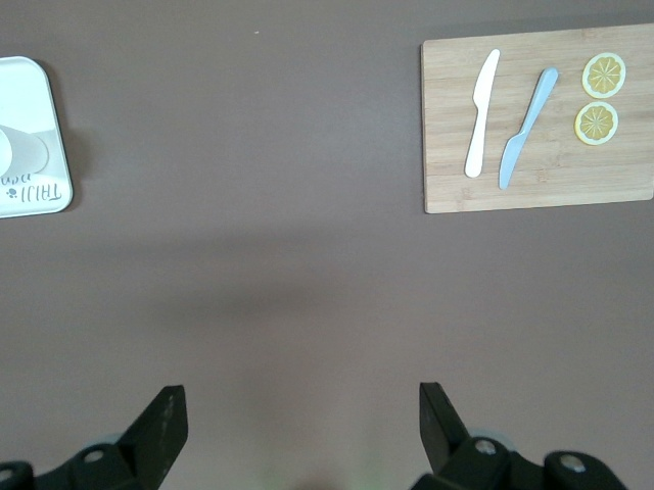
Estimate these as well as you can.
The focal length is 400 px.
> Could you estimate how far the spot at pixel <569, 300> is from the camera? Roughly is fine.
0.61 metres from the camera.
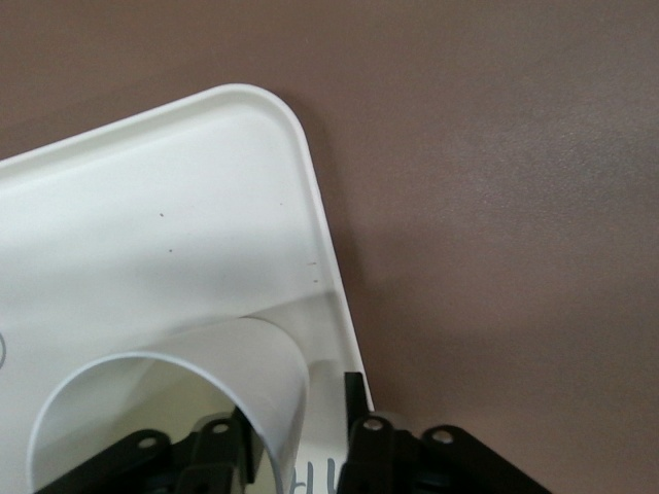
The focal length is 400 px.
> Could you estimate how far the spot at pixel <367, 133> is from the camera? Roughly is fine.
0.18 metres from the camera.
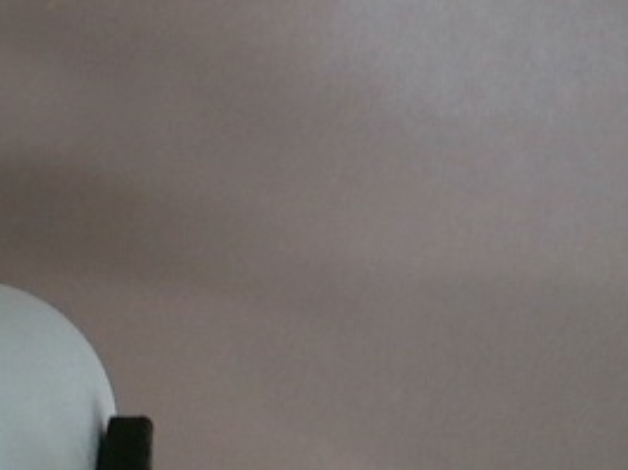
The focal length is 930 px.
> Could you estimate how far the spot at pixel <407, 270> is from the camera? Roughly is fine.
0.29 metres from the camera.
